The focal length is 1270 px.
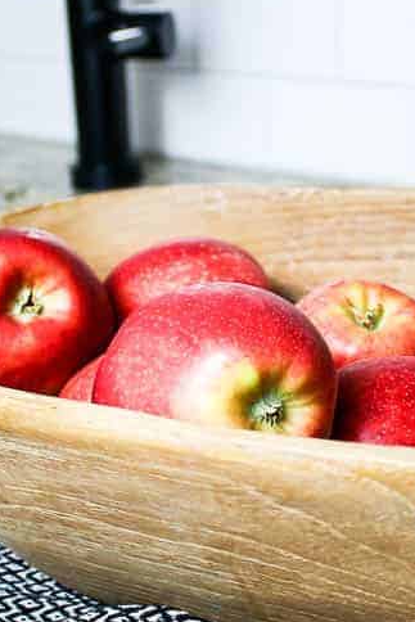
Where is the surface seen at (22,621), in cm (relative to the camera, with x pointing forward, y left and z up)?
(60, 9, -14)

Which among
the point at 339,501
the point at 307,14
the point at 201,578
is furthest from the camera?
the point at 307,14

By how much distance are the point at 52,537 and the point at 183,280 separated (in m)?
0.20

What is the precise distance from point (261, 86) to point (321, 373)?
111cm

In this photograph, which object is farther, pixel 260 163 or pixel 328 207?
pixel 260 163

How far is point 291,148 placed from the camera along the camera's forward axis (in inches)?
63.9

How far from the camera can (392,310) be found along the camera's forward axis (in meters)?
0.69

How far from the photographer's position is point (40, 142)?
1939 mm

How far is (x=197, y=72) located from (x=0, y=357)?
3.53ft

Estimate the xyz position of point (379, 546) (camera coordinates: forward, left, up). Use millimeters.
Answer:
(467, -62, -84)

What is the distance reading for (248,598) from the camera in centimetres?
54

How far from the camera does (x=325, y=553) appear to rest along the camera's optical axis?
1.57ft

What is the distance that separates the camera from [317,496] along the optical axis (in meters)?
0.45

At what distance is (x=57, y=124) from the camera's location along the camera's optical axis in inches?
75.6

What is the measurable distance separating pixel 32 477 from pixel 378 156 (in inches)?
42.0

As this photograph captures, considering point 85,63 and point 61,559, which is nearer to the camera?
point 61,559

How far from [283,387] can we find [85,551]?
0.37 feet

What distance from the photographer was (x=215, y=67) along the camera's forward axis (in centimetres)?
166

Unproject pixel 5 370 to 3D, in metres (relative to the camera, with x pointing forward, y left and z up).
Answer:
(0.67, 0.11, -0.03)

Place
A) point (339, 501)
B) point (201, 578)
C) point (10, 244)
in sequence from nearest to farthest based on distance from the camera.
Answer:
point (339, 501), point (201, 578), point (10, 244)

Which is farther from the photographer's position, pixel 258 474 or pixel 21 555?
pixel 21 555

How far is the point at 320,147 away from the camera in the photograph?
1586mm

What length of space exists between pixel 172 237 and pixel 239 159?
2.86 feet
